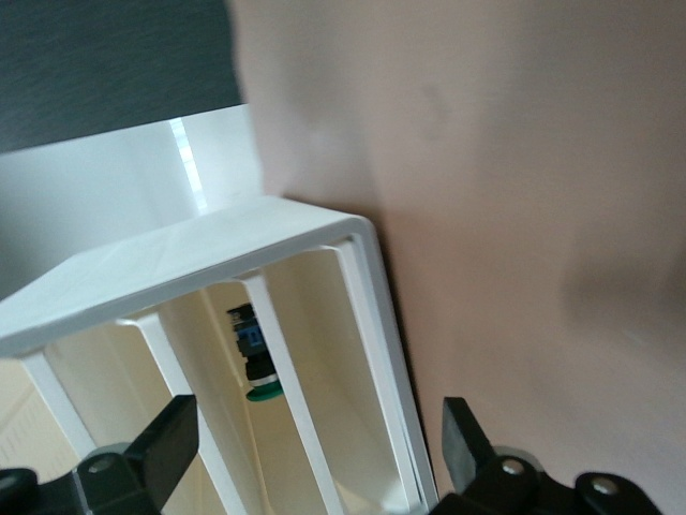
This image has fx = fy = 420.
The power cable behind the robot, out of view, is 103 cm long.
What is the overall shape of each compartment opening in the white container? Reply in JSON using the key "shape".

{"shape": "rectangular"}

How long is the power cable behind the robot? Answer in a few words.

103 cm

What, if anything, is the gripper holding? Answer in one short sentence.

The gripper isn't holding anything.

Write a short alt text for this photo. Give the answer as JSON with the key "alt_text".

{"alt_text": "A white divided container with a small dark object in one compartment, seen between two black gripper fingers"}

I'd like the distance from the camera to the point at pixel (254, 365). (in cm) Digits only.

33.2

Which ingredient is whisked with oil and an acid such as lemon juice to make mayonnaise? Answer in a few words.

Egg yolk

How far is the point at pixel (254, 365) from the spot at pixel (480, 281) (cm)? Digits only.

20.4

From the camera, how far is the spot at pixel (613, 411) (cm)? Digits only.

14.6

